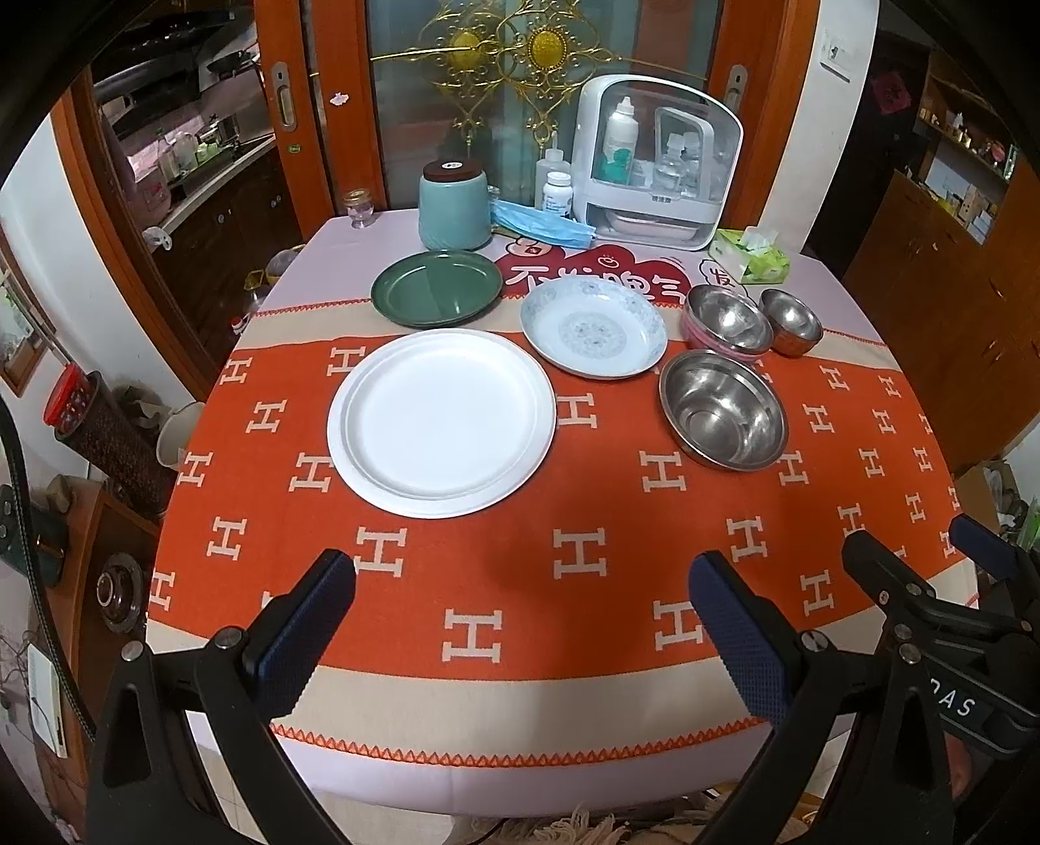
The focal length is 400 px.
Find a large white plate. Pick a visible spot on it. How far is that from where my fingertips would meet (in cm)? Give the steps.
Where the fingertips would meet: pixel (516, 544), depth ≈ 13.1 cm
Large white plate: pixel (442, 423), depth ≈ 39.7 cm
Ahead = object depth − fingertip depth = 39.7 − 13.1 = 26.6 cm
Right of the fingertips ≈ -7.5 cm
Down from the fingertips ≈ -5.2 cm
Total distance = √(ahead² + right² + down²) = √(26.6² + (-7.5)² + (-5.2)²) = 28.1 cm
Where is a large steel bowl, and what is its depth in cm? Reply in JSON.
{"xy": [722, 409], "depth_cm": 41.7}
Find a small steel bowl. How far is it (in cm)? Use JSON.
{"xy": [790, 321], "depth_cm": 47.8}
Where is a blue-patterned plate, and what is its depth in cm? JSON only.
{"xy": [595, 328], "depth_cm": 47.7}
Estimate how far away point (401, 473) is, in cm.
36.4
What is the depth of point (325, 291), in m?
0.52
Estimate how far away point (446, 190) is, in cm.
48.0
